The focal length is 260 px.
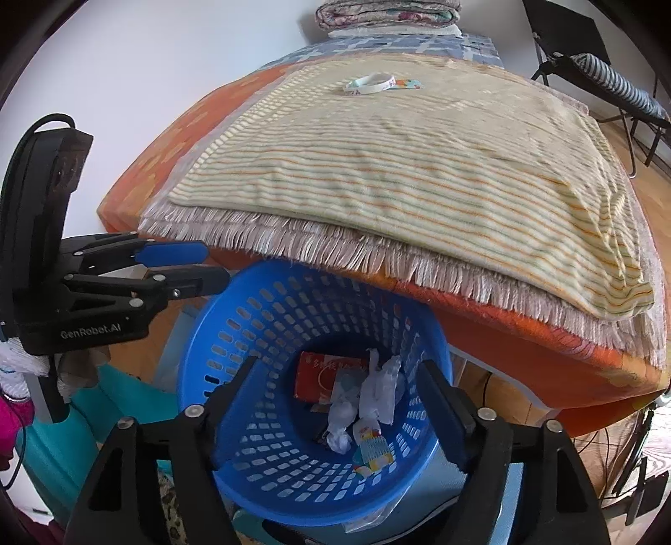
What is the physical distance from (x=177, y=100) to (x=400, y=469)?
1125mm

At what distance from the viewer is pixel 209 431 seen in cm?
6.2

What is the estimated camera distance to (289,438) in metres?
0.344

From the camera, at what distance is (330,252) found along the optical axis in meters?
0.177

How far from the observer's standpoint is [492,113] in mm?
211

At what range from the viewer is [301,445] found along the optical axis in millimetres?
344

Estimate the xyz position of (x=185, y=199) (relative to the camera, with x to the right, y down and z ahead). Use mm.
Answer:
(-177, -108, 250)

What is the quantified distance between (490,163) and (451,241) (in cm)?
10.1

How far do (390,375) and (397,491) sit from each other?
0.595 ft

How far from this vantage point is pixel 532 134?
18.8 centimetres

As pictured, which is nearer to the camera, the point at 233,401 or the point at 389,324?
the point at 233,401

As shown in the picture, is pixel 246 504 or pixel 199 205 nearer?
pixel 246 504

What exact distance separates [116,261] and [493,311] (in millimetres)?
260

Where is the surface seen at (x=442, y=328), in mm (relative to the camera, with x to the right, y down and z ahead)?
(83, 28, 191)

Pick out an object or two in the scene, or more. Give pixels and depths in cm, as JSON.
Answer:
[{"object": "blue basket", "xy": [260, 319], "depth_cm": 31.1}, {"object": "red packet", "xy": [319, 375], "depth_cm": 39.2}]

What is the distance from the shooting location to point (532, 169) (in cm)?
16.4

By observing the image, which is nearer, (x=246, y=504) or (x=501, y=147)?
(x=246, y=504)

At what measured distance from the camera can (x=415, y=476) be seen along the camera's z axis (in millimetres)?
139
